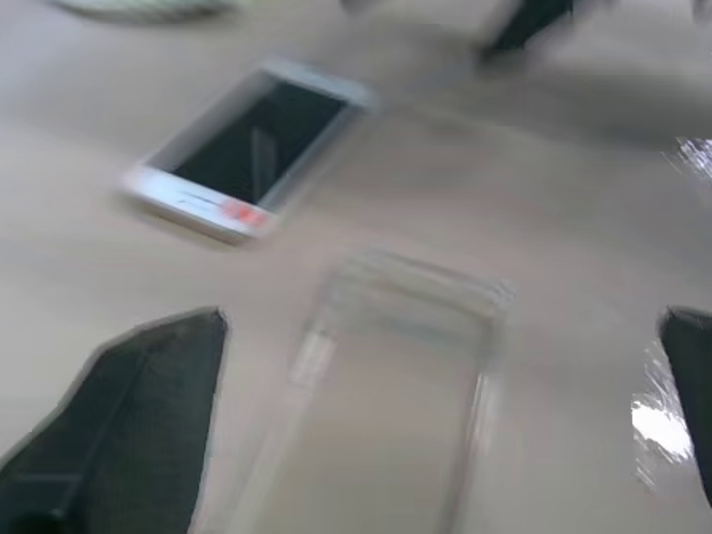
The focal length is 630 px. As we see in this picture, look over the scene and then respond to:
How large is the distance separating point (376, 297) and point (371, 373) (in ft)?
0.109

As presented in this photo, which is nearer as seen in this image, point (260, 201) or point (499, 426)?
point (499, 426)

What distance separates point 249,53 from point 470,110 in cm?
11.7

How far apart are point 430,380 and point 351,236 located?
71mm

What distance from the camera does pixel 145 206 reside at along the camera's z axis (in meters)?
0.246

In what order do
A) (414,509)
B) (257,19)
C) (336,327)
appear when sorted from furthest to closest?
1. (257,19)
2. (336,327)
3. (414,509)

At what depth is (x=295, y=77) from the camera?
320 millimetres

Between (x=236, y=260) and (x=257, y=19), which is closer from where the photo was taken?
(x=236, y=260)

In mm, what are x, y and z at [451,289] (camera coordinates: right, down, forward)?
(35, 8, 230)

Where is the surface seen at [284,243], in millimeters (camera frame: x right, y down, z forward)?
(-27, -9, 240)

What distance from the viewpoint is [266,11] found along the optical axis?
36.5cm

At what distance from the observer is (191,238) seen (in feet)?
0.776

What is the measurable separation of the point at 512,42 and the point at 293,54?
0.365 feet

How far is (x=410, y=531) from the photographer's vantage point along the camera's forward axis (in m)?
0.163

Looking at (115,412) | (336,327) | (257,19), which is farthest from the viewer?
(257,19)

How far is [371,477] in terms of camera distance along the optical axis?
0.569ft

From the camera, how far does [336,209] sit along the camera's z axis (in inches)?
10.11

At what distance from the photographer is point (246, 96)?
30.5 cm

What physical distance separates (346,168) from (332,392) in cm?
11.7

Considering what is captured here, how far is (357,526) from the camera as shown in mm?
162

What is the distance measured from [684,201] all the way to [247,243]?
0.644 ft

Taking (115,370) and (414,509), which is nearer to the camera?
(115,370)

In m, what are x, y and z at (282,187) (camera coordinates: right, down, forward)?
(-0.030, -0.032, 0.262)
